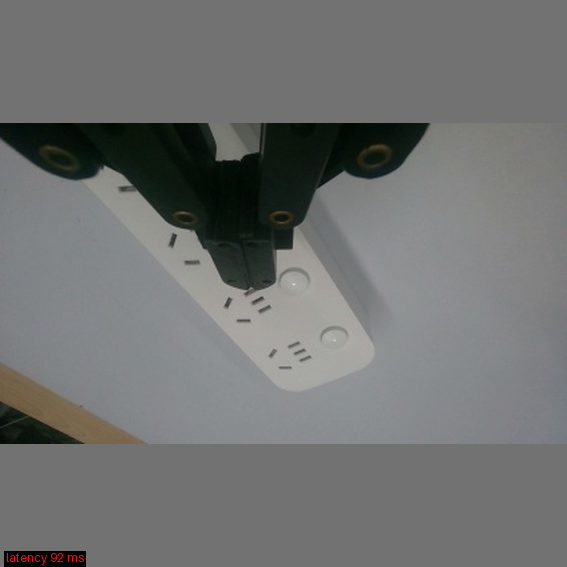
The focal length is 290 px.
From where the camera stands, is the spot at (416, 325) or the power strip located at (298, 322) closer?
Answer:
The power strip located at (298, 322).
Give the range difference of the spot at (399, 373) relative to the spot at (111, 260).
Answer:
~1.5 inches.
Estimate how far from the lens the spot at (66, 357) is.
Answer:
~8.9 inches.
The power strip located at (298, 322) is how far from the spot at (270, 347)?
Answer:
~0.9 inches.
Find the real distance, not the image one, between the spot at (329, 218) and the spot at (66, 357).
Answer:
~9.0 inches.
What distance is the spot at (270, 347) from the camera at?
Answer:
~6.6 inches.
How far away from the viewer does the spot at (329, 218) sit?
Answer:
~6.3 inches.
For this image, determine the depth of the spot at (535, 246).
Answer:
~6.3 inches.
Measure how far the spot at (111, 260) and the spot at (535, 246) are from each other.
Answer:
~9.8 inches.
